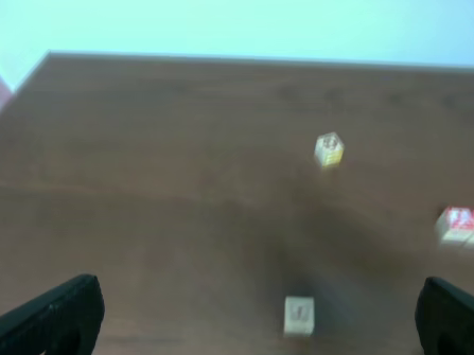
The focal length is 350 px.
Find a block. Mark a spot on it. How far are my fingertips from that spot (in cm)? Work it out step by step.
Where the fingertips would meet: pixel (253, 294), depth ≈ 9.5 cm
Block: pixel (298, 326), depth ≈ 35.7 cm
Ahead = object depth − fingertip depth = 35.7 − 9.5 = 26.2 cm
Right of the fingertips ≈ 4.4 cm
Down from the fingertips ≈ 12.7 cm
Total distance = √(ahead² + right² + down²) = √(26.2² + 4.4² + 12.7²) = 29.4 cm
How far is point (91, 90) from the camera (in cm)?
67.1
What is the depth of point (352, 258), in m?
0.43
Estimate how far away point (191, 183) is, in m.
0.52
